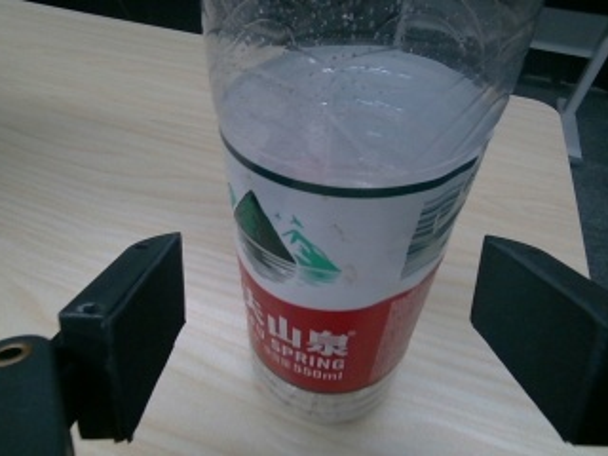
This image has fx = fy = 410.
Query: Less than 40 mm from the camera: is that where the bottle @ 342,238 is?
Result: No
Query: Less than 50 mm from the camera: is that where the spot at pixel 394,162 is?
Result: No
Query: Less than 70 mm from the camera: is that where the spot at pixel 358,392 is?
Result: No
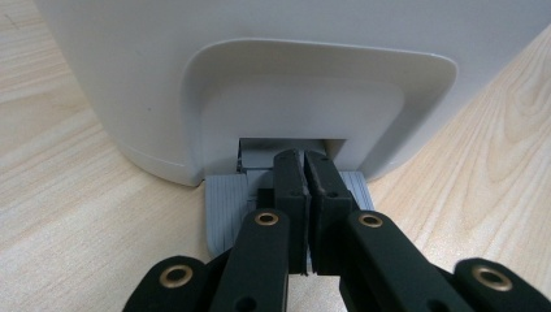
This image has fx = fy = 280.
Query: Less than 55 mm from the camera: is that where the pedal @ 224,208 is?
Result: No
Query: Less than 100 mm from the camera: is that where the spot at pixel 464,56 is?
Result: Yes
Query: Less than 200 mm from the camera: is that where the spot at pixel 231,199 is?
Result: Yes
